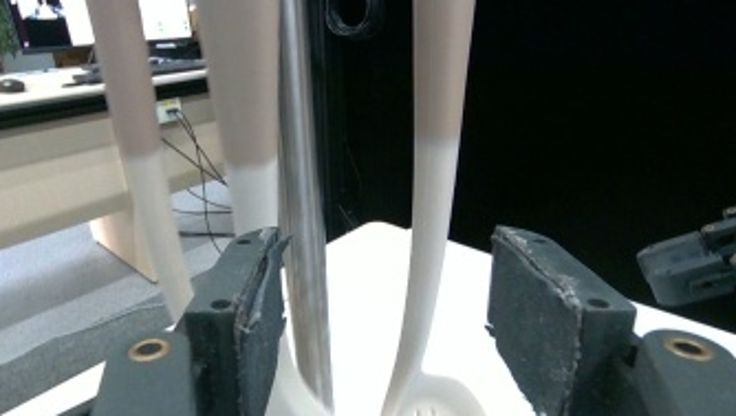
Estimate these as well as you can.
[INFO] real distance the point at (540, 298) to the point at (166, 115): 1.68 metres.
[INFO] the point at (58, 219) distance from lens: 1.43 metres.
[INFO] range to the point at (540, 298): 0.09 metres.
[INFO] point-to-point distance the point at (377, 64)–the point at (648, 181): 0.78 metres.
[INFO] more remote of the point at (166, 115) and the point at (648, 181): The point at (166, 115).
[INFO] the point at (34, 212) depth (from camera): 1.37 metres.
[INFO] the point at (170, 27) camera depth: 1.84 metres.
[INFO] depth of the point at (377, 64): 1.44 metres.
